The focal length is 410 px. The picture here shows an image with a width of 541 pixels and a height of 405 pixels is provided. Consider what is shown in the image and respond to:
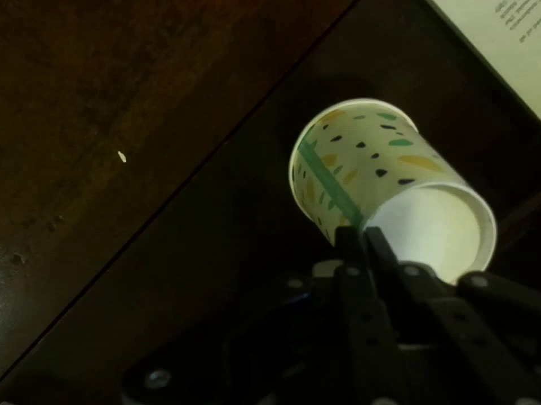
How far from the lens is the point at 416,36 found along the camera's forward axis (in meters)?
0.263

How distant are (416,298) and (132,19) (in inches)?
9.06

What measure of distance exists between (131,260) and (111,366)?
0.132 metres

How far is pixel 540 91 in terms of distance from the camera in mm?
260

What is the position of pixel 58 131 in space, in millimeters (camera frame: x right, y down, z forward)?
(-141, -48, 284)

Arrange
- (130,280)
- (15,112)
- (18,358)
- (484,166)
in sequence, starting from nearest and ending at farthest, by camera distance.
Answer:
1. (15,112)
2. (484,166)
3. (130,280)
4. (18,358)

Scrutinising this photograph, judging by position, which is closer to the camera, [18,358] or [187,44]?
[187,44]

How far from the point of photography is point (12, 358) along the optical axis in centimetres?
38.7

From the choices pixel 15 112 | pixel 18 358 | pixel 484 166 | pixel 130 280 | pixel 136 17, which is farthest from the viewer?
pixel 18 358

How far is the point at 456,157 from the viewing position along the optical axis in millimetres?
310

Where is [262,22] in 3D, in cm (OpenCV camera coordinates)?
(-0.5, -11.1, 25.4)

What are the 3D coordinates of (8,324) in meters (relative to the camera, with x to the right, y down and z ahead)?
(-0.225, 0.105, 0.366)

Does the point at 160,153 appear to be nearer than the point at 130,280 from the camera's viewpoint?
Yes

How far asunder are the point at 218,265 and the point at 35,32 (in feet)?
0.671

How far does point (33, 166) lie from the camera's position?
295 mm

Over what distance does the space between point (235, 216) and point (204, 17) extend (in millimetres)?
143

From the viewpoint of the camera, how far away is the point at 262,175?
30.7cm

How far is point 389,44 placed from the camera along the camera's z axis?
0.265 metres

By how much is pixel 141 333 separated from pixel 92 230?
115 millimetres

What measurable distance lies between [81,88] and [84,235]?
0.381ft

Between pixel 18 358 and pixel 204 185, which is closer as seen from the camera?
pixel 204 185

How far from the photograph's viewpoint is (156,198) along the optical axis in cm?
31.2

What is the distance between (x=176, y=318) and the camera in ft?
1.229
